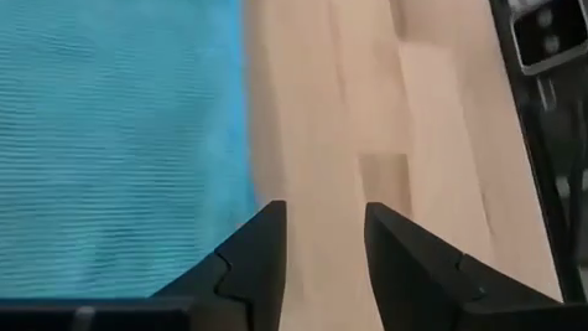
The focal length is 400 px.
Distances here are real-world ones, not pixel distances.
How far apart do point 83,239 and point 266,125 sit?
87mm

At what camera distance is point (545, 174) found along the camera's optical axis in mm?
261

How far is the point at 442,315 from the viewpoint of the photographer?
0.063 meters

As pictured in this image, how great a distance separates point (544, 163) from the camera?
10.36 inches

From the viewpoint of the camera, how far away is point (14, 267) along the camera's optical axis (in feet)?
0.432

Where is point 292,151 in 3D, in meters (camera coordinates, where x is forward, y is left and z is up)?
(0.186, 0.001, 0.006)

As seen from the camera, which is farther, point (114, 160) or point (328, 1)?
point (328, 1)

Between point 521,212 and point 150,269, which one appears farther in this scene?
point 521,212

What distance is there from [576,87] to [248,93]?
0.693ft

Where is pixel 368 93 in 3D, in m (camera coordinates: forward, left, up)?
(0.214, -0.040, 0.039)

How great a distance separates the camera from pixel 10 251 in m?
0.132

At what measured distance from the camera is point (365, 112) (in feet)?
0.691

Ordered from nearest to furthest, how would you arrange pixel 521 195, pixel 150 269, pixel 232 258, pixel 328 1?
pixel 232 258 → pixel 150 269 → pixel 328 1 → pixel 521 195

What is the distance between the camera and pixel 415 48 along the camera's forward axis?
23.9 centimetres

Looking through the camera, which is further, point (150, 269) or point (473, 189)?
point (473, 189)

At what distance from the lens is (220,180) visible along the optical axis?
16.8 centimetres

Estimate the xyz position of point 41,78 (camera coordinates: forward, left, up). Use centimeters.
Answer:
(14.8, 9.4, 3.2)

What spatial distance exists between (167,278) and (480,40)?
0.809ft

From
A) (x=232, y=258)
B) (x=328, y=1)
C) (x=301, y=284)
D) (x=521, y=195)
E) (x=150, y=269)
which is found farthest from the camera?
(x=521, y=195)

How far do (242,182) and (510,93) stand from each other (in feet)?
0.662

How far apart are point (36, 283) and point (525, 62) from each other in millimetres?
293

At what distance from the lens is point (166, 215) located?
155 mm

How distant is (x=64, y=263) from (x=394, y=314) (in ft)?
0.372
